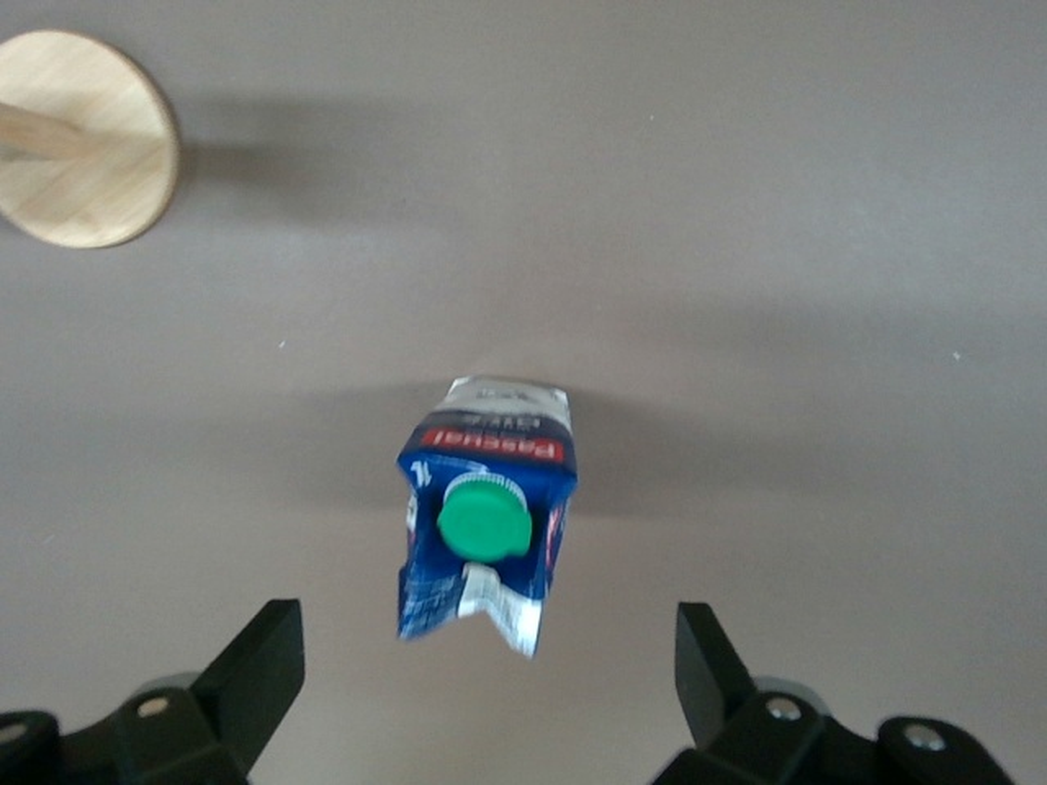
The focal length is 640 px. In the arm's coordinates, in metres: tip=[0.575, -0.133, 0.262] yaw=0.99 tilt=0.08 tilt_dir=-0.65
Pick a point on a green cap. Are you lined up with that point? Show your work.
Green cap: at (485, 519)
Going straight down, the gripper lands at: (501, 540)
Error right in the picture ~ -0.005 m
Error up in the picture ~ 0.008 m
Picture right, in the arm's axes = (cos(yaw), sin(yaw)) = (cos(0.99), sin(0.99)) = (0.549, 0.836)
Picture up, in the arm's axes = (-sin(yaw), cos(yaw)) = (-0.836, 0.549)
Move = error right * picture right + error up * picture up = -0.005 * (0.549, 0.836) + 0.008 * (-0.836, 0.549) = (-0.009, 0.000) m
Goal = tip + move = (0.575, -0.133) + (-0.009, 0.000) = (0.566, -0.133) m
Distance to move = sqrt((-0.009)**2 + 0.000**2) = 0.009 m
Lined up (within 0.02 m)? 0.009 < 0.02, so yes
